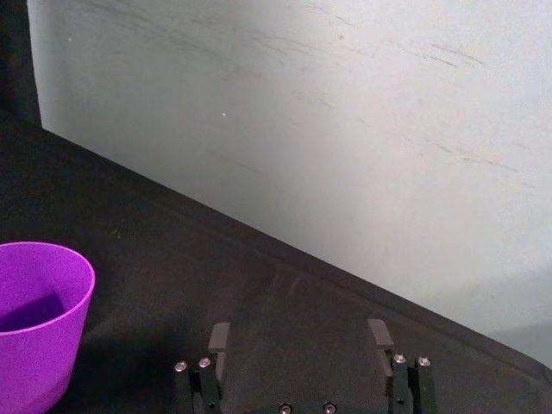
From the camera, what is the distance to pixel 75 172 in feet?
1.346

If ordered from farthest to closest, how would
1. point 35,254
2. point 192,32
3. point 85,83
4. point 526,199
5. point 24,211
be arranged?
point 85,83 > point 192,32 > point 526,199 > point 24,211 > point 35,254

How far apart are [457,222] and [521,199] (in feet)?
0.356

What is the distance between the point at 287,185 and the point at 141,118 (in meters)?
0.375

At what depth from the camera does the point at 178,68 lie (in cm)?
70.3

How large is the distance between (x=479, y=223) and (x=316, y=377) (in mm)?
509

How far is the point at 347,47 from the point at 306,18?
0.289ft

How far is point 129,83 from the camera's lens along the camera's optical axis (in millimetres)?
753

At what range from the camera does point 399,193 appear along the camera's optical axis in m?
0.653

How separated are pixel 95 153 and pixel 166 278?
250 mm

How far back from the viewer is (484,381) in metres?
0.316

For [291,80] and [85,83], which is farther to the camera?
[85,83]

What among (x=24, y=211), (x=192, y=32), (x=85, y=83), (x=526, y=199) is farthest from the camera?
(x=85, y=83)

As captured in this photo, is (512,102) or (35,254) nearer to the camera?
(35,254)

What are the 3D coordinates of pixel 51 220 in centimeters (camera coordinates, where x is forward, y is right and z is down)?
(33.2, -22.1, 1.3)

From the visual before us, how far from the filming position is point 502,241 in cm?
62.6

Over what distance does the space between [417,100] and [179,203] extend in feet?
1.440

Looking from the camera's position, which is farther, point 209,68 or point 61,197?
point 209,68

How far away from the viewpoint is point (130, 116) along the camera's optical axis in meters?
0.784

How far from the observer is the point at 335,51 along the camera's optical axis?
59.9cm

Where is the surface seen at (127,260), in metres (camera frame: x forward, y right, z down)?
(0.317, -0.139, 0.050)

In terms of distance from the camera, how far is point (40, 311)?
0.202m

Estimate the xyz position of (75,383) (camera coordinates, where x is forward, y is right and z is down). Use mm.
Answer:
(219, -130, 114)
